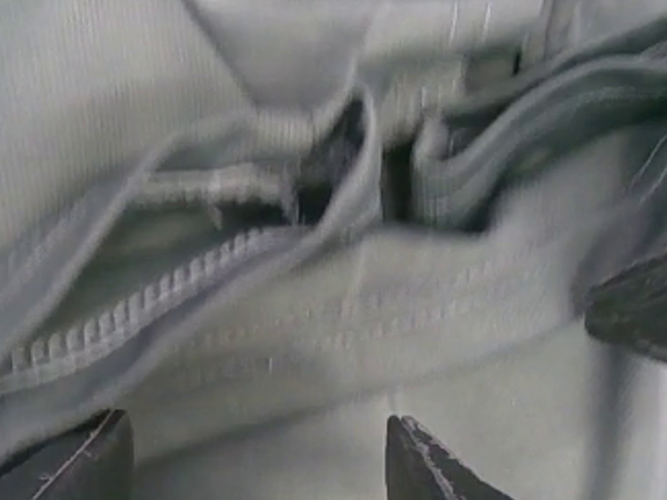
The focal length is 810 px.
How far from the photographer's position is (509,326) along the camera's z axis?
18.6 centimetres

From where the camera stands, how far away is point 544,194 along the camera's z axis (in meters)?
0.189

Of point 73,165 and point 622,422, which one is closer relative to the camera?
point 73,165

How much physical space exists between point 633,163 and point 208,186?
0.104m

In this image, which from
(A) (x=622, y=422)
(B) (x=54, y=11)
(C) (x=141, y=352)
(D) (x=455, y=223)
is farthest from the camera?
(A) (x=622, y=422)

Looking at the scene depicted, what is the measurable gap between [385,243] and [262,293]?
0.029 metres

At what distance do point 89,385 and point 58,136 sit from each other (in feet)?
0.183

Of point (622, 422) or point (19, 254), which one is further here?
point (622, 422)

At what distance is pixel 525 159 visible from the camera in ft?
0.619

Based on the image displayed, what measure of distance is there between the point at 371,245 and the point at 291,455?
0.050 metres

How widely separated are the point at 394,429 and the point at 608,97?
10.0cm

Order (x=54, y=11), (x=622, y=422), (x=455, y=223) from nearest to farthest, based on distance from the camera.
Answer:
(x=54, y=11), (x=455, y=223), (x=622, y=422)

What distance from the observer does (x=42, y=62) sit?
0.160m

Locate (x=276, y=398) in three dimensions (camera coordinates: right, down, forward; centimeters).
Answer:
(-1.2, 3.1, 16.5)

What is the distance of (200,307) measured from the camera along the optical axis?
0.143m

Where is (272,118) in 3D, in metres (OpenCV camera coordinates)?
(-0.012, -0.026, 0.163)

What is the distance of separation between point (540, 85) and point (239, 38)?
6.8cm

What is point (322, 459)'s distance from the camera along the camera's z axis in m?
0.179

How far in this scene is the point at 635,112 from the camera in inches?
7.62

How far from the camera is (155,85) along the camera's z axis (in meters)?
0.172

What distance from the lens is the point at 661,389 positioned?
23.5 centimetres

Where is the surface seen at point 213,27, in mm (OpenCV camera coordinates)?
(-27, -49, 178)
